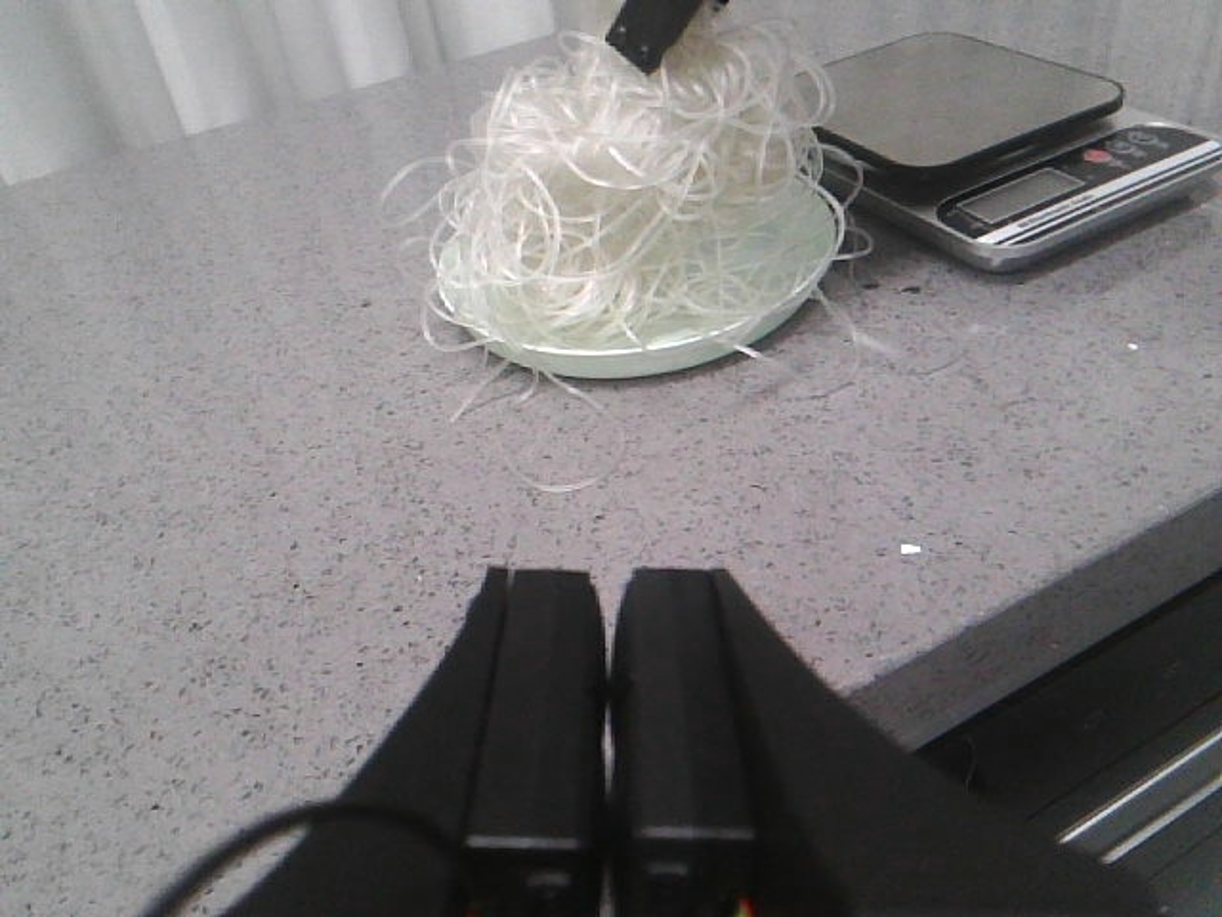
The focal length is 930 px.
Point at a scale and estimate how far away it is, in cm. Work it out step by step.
Position in the image: (1003, 153)
Opposite edges: (836, 108), (1151, 208)
Span in the image = √((1151 − 836)² + (208 − 108)²) = 330 px
Actual span ≈ 15.3 cm
Distance = focal length × actual span ÷ span in the image = 930 × 15.3 ÷ 330 = 43.1 cm
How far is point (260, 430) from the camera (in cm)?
39.3
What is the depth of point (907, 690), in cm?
27.0
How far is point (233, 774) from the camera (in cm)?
26.3
